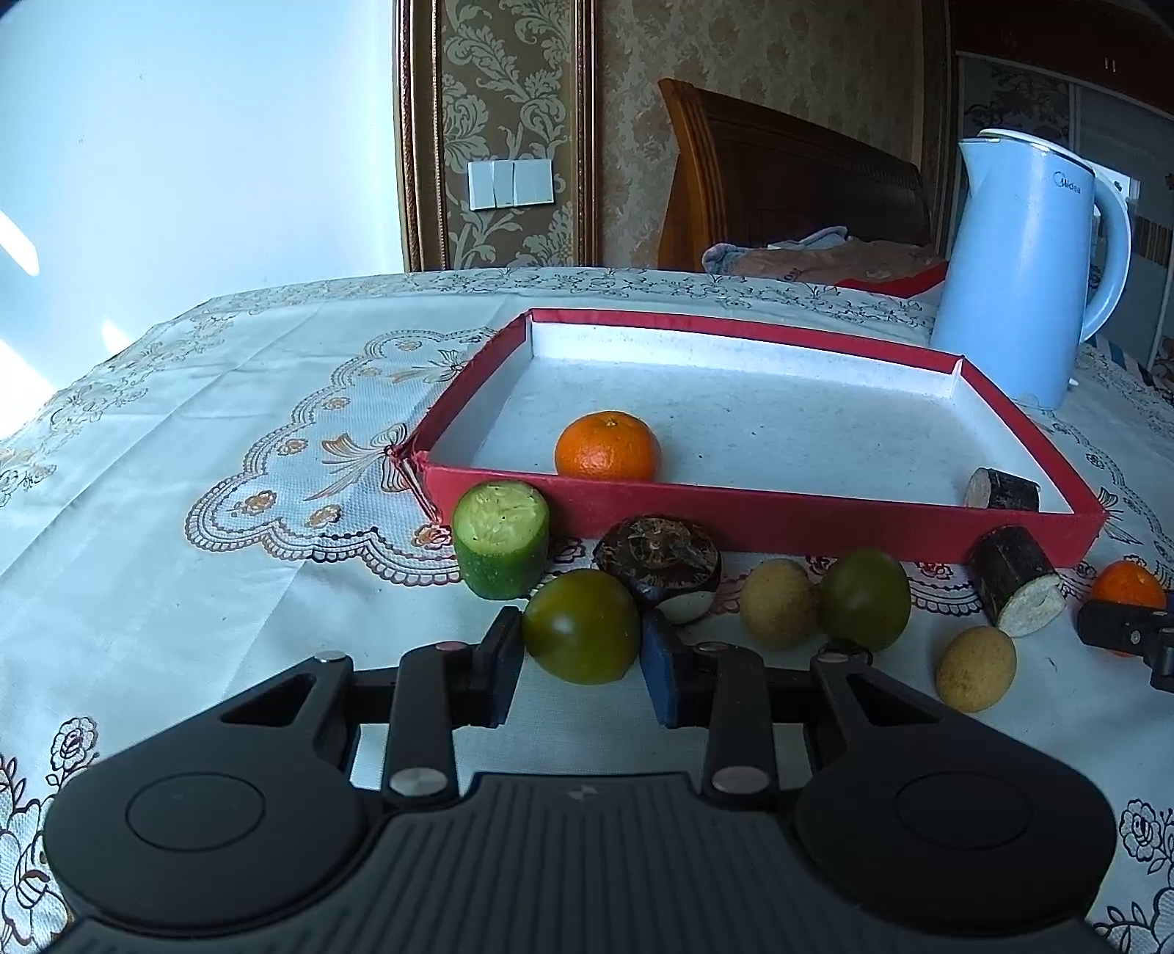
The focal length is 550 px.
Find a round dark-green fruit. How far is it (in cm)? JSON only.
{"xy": [582, 626], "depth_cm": 13.8}
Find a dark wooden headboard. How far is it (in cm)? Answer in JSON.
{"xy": [784, 191], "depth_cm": 127.2}
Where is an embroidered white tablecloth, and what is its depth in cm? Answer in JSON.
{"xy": [220, 455], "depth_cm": 26.9}
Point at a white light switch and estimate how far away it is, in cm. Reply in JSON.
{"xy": [506, 183], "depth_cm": 87.4}
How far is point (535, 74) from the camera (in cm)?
79.5
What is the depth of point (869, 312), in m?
0.523
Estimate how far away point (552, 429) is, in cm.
28.6
